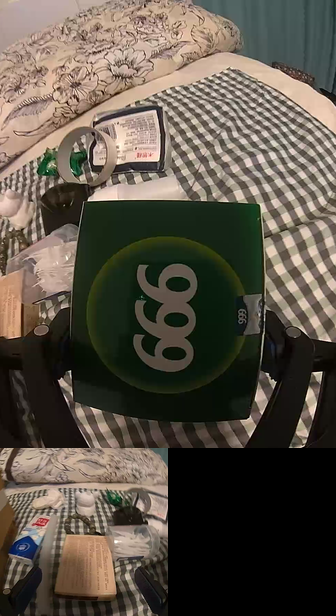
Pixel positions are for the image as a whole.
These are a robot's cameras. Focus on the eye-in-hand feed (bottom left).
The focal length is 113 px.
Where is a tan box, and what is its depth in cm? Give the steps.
Location: (86, 565)
Opposite edges: (59, 562), (113, 570)
Size in pixels = sqrt((113 - 59)^2 + (570 - 562)^2) = 55 px
Actual size: about 7.3 cm
Depth = focal length * actual size / size in pixels = 113 * 7.3 / 55 = 15.0 cm
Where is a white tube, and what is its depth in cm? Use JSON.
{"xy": [48, 556], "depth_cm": 18.7}
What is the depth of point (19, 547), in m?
0.17
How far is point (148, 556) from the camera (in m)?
0.18
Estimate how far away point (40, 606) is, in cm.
12.6
